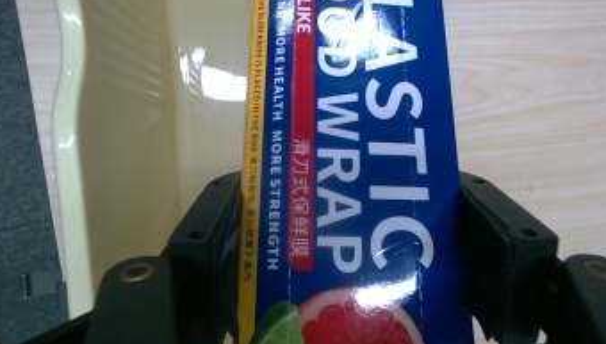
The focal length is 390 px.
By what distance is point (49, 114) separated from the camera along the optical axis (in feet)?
0.954

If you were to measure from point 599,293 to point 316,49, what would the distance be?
0.258 feet

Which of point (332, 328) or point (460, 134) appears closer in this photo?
point (332, 328)

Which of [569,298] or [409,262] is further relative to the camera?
[409,262]

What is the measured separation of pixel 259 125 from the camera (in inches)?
3.67

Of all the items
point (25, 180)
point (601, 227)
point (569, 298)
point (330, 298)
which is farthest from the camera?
point (25, 180)

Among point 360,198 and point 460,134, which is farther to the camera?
point 460,134

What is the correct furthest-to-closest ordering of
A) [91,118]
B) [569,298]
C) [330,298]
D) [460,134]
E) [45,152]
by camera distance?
[460,134], [45,152], [91,118], [330,298], [569,298]

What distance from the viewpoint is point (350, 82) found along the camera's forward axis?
9.8 cm

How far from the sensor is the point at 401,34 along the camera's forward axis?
10.7 cm

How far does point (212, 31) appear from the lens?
0.991 ft

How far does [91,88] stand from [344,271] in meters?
0.143

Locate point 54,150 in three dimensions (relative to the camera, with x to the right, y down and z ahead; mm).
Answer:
(-97, -8, 151)

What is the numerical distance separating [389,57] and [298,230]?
0.053 metres

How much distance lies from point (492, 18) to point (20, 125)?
1.023 m

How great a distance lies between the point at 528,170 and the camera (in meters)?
0.345

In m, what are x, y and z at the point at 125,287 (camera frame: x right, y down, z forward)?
(-0.028, 0.019, 0.062)

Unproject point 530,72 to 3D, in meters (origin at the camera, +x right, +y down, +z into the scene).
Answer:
(0.201, -0.088, 0.337)

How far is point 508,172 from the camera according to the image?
0.343 metres

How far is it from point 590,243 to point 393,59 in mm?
369

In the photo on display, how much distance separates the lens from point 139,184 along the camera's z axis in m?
0.221

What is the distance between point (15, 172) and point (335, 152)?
1088 mm

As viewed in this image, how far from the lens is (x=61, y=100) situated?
15.4cm
